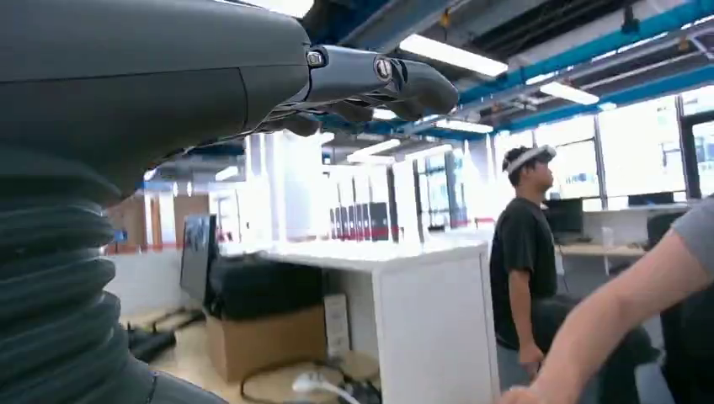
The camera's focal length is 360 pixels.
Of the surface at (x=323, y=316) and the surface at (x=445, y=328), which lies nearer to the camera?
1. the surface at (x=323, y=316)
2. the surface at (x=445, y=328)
2.
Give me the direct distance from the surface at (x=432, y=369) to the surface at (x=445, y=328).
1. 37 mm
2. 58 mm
2.
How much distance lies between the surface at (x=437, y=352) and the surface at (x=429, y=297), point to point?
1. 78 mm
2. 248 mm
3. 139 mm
1.
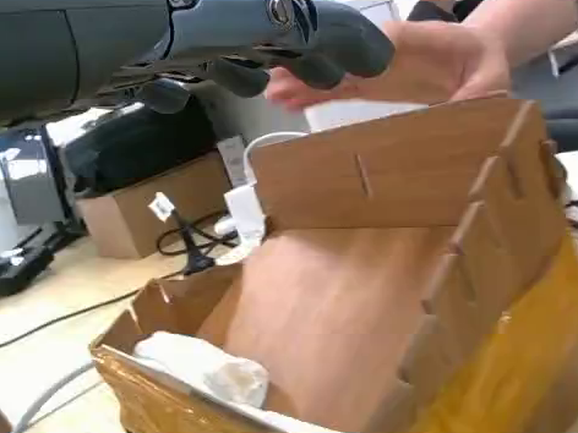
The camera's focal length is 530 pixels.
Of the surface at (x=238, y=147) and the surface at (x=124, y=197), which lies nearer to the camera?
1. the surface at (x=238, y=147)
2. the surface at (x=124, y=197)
2.
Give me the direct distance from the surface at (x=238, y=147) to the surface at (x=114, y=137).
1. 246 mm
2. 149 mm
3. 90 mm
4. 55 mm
1.
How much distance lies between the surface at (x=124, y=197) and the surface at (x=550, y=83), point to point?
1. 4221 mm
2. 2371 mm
2.
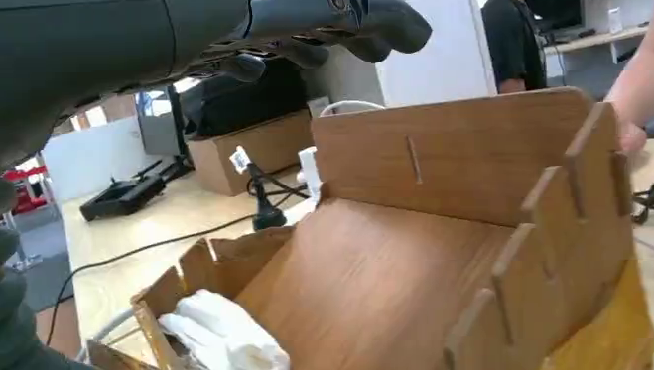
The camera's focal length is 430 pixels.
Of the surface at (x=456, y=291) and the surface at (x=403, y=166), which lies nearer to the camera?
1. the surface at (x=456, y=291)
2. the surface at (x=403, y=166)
1.
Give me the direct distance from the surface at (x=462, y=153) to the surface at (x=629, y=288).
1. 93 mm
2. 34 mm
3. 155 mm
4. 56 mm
1.
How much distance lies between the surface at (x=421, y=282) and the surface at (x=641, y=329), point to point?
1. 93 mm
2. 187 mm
1.
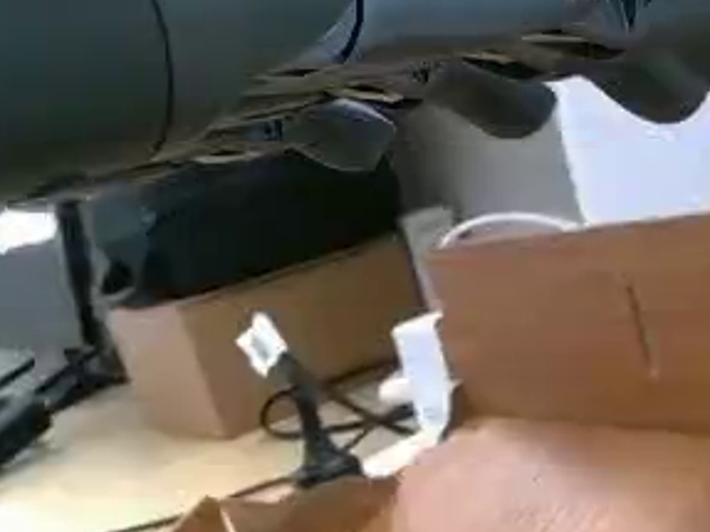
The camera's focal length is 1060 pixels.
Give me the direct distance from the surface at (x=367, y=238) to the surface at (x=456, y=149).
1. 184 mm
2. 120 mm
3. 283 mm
2.
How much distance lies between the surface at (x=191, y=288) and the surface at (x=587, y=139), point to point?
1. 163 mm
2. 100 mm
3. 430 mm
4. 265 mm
3.
